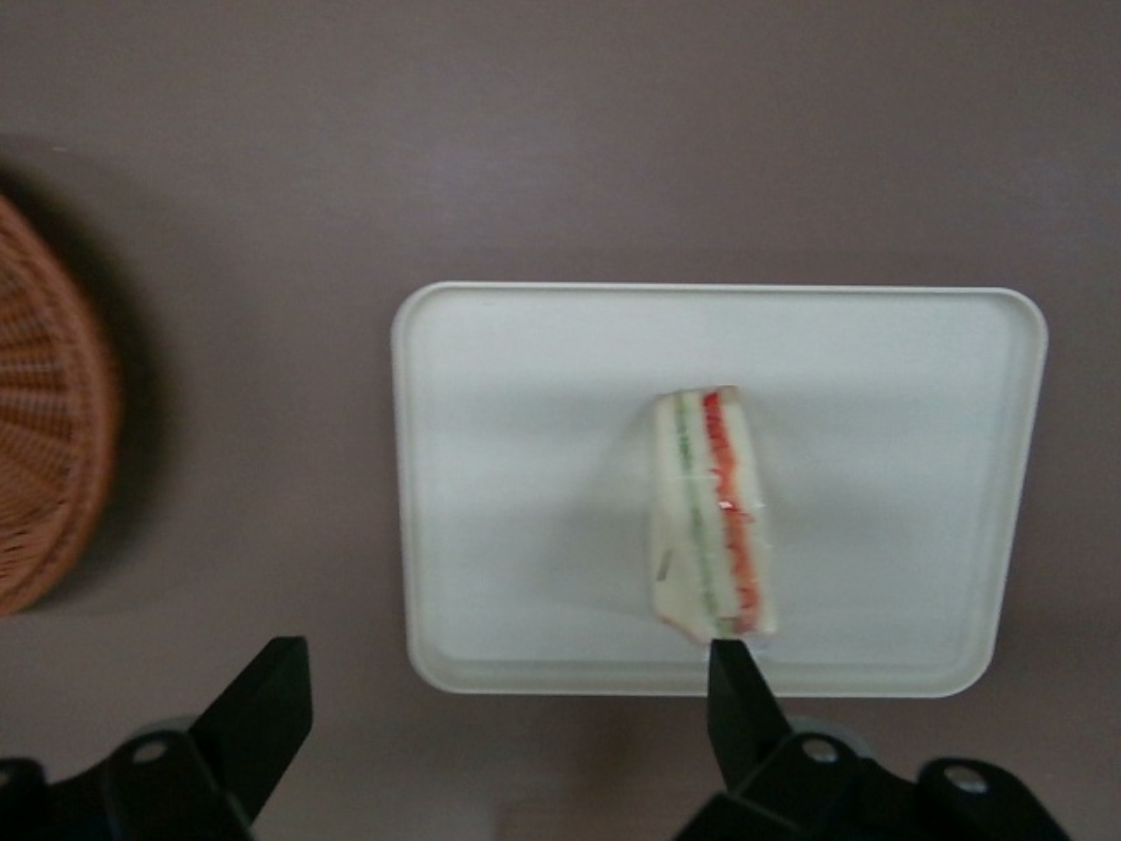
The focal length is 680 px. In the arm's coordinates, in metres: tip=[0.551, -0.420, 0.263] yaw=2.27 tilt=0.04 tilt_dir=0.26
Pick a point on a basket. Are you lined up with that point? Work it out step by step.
Basket: at (60, 412)
Going straight down, the gripper lands at: (550, 429)
Gap right in the picture ≈ -0.290 m
Gap up in the picture ≈ 0.014 m
Picture right, in the arm's axes = (cos(yaw), sin(yaw)) = (cos(2.27), sin(2.27)) = (-0.644, 0.765)
Picture up, in the arm's axes = (-sin(yaw), cos(yaw)) = (-0.765, -0.644)
Move = gap right · picture right + gap up · picture up = -0.290 · (-0.644, 0.765) + 0.014 · (-0.765, -0.644) = (0.176, -0.231) m
Goal = tip + move = (0.551, -0.420) + (0.176, -0.231) = (0.727, -0.651) m
Distance to move = √(0.176² + (-0.231)²) = 0.290 m
Lined up (within 0.02 m)? 0.290 ≥ 0.02, so no
